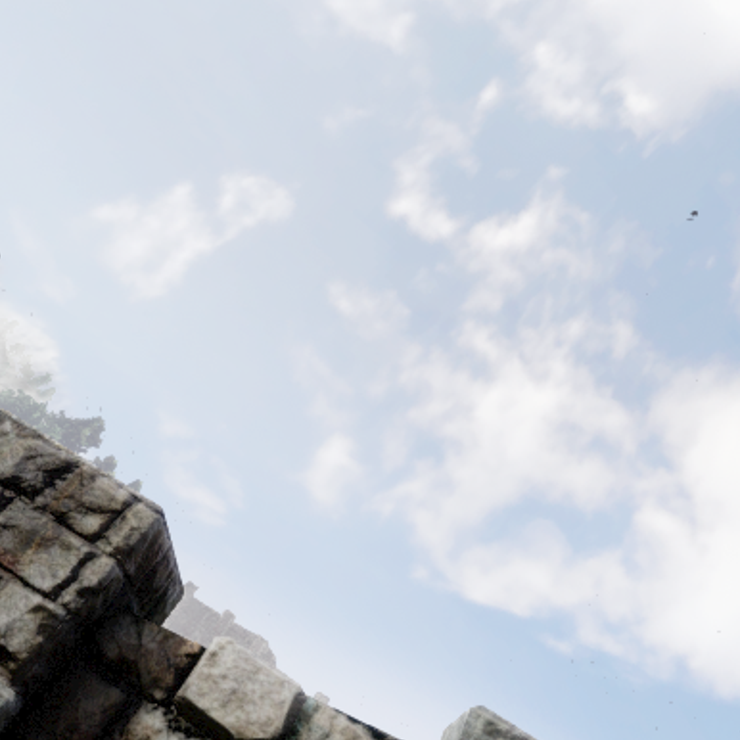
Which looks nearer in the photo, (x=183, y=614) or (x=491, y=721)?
(x=491, y=721)

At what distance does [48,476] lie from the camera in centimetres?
366

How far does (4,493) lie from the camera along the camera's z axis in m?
3.56

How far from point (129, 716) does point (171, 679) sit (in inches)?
9.7

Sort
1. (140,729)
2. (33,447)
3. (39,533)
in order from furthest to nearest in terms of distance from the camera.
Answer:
(33,447) > (39,533) > (140,729)

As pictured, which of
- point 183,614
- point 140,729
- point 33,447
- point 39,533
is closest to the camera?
point 140,729

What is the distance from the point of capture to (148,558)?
145 inches

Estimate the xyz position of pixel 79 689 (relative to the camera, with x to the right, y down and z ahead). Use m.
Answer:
(-1.51, 1.68, 3.32)

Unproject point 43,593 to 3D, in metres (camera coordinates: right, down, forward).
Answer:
(-1.64, 1.14, 3.24)

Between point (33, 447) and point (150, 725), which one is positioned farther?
point (33, 447)

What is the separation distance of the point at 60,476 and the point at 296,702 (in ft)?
6.06

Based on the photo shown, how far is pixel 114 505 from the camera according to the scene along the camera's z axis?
3.58 metres

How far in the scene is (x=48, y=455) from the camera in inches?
148

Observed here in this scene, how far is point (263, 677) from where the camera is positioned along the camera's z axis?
11.0 ft

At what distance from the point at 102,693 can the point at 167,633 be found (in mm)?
404

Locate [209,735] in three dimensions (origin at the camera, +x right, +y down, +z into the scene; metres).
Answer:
(-0.81, 1.89, 3.21)

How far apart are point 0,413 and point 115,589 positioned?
133cm

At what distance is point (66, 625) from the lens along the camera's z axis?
3172mm

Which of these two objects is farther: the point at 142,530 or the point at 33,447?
the point at 33,447

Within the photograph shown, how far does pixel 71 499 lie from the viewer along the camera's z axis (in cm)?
358

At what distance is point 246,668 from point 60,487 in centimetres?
146

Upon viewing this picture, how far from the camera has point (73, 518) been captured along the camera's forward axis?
351 cm

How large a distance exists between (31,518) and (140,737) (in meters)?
1.29
